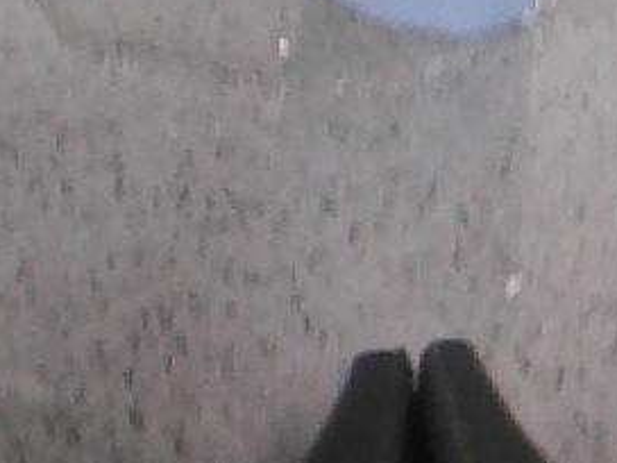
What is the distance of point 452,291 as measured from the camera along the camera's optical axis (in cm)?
18.9

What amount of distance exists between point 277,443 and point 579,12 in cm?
14.9

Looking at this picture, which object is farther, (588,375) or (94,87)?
(94,87)

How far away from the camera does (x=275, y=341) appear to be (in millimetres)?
178

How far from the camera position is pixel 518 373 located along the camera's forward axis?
176 mm

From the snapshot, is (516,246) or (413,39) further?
(413,39)

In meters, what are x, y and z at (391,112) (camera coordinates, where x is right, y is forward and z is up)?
(0.017, 0.227, 0.024)

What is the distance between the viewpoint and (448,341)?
116 mm

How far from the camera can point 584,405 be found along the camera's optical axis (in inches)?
6.76

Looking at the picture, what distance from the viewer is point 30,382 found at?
169 mm

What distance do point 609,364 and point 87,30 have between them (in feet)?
0.43

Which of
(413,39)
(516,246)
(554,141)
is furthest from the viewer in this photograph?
(413,39)

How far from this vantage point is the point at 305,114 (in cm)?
22.5

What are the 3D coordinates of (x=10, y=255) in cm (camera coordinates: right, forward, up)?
(-4.8, 18.9, -0.4)

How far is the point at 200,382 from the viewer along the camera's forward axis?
171mm

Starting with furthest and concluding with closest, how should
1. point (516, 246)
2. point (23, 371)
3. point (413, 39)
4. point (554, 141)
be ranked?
point (413, 39), point (554, 141), point (516, 246), point (23, 371)

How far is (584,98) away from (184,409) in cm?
11.7

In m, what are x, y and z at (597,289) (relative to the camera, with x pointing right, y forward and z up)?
(0.050, 0.191, -0.010)

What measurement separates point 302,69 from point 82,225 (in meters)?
0.07

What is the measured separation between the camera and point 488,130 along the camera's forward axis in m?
0.23

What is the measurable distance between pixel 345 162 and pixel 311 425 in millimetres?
63

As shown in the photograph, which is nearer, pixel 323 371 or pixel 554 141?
pixel 323 371

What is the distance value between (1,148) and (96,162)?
1.7cm
